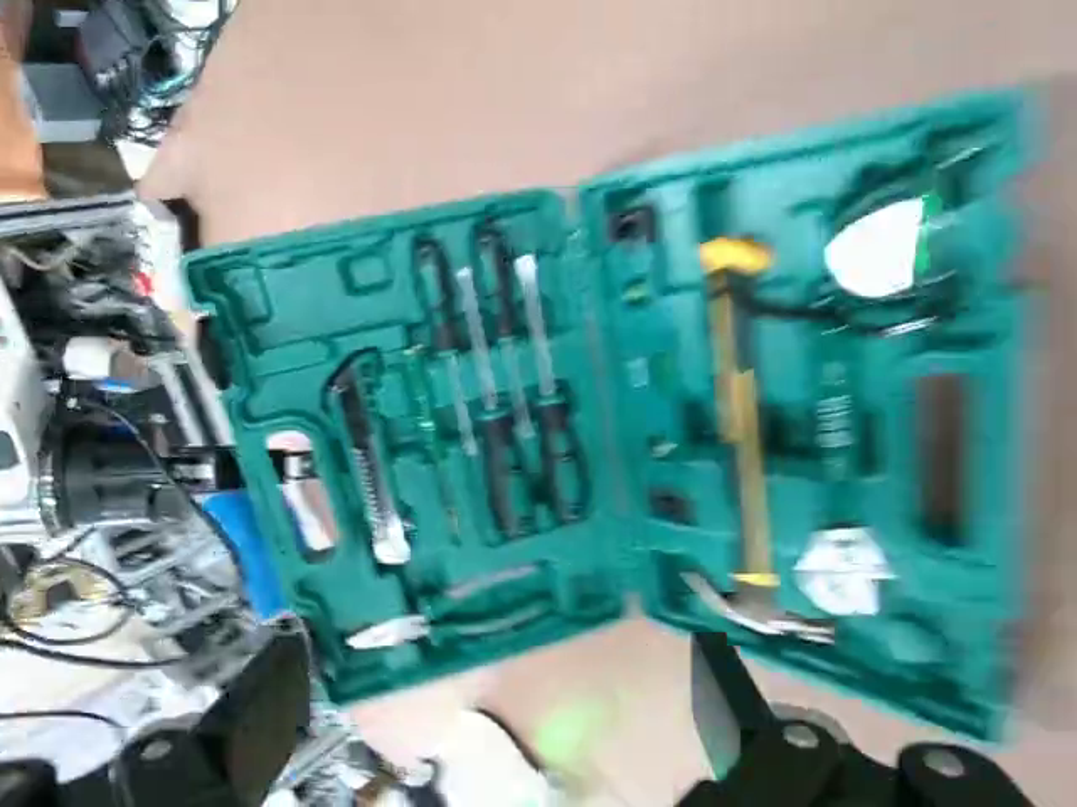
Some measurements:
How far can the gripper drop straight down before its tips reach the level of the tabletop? ~0.310 m.
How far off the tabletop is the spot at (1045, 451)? ~0.000 m.
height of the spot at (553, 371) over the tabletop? ~0.070 m.
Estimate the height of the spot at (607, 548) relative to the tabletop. ~0.052 m.
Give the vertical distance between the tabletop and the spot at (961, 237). ~0.035 m.
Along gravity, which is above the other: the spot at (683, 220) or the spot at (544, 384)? The spot at (544, 384).
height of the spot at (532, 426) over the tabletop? ~0.091 m.
